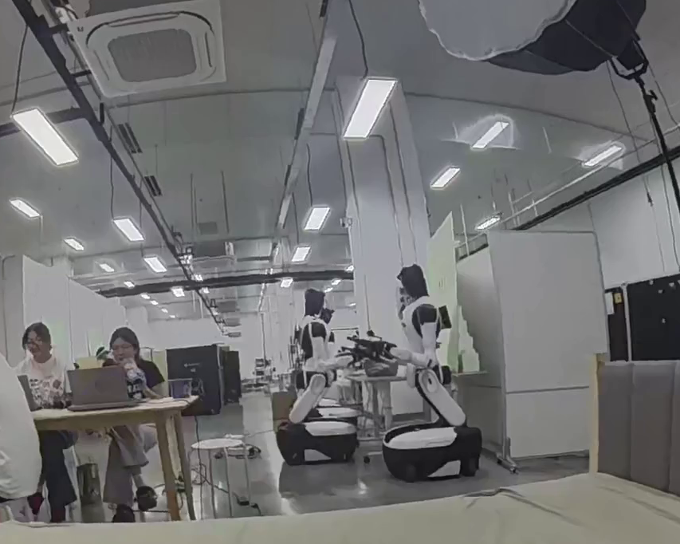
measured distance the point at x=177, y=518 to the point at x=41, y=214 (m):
8.8
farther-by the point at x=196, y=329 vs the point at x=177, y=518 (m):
6.9
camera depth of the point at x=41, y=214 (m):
8.1
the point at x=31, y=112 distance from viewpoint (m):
3.4
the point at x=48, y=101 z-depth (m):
5.1
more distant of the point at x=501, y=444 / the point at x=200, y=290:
point at x=200, y=290
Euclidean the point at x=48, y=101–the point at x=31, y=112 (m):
2.2
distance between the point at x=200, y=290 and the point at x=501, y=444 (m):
6.8
